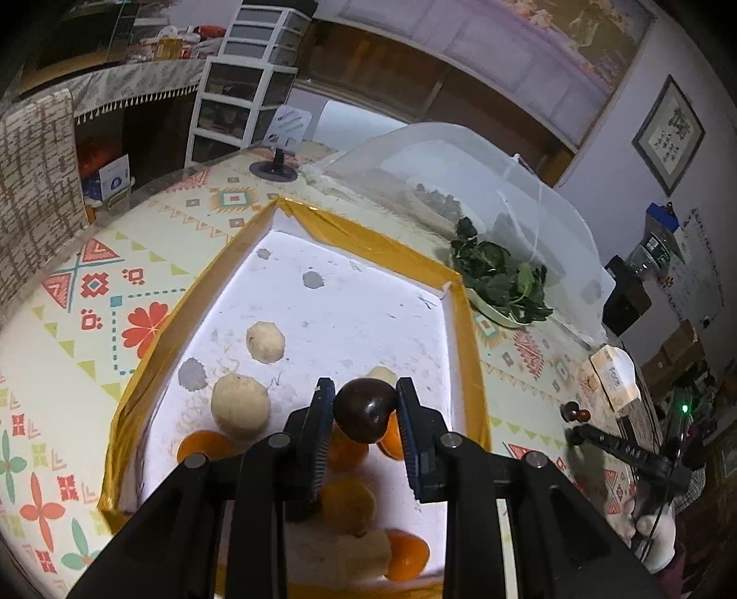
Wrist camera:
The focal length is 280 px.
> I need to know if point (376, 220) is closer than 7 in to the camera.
No.
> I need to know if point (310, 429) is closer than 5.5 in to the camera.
Yes.
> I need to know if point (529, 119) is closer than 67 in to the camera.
Yes.
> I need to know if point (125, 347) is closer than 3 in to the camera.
No.
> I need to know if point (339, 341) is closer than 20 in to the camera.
Yes.
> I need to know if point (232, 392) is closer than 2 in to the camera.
No.
